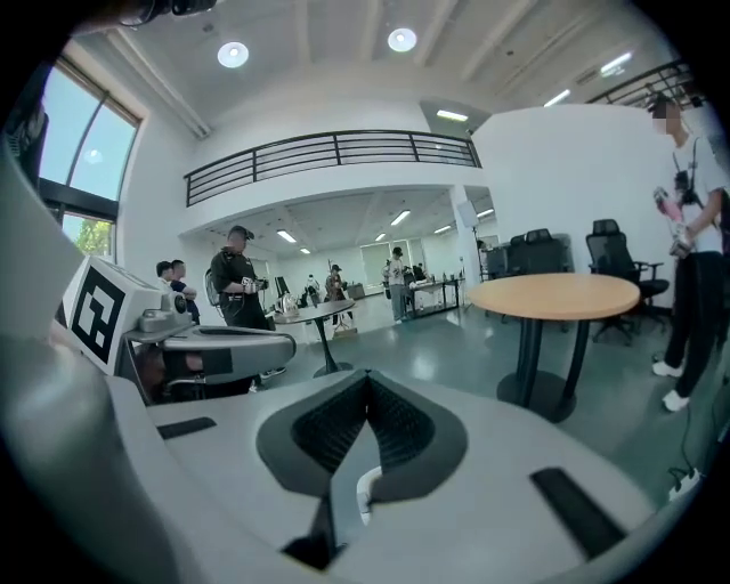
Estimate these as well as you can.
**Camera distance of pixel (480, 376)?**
approx. 1.16 m

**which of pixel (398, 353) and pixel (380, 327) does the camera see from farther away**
pixel (380, 327)

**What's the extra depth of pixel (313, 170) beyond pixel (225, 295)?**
approx. 1.15 m

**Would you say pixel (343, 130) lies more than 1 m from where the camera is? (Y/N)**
Y

